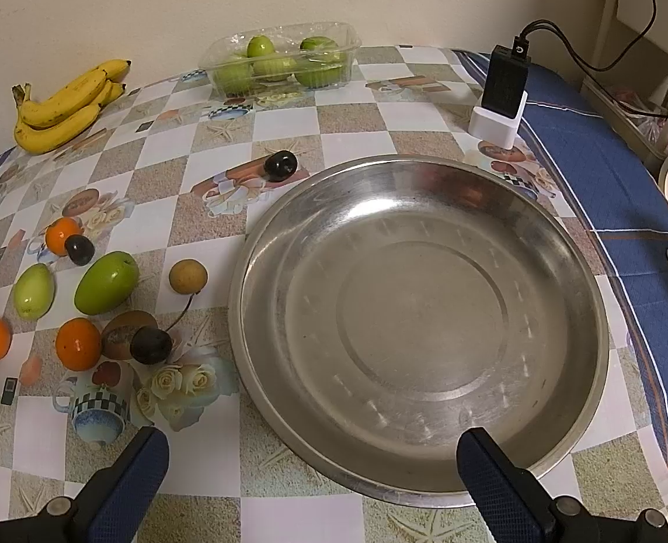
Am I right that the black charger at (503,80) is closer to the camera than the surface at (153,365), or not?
no

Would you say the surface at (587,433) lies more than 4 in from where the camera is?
yes

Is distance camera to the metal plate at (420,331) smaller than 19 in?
yes

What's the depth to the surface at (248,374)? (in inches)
Estimated at 6.8 in.

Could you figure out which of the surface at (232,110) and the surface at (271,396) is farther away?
It would be the surface at (232,110).

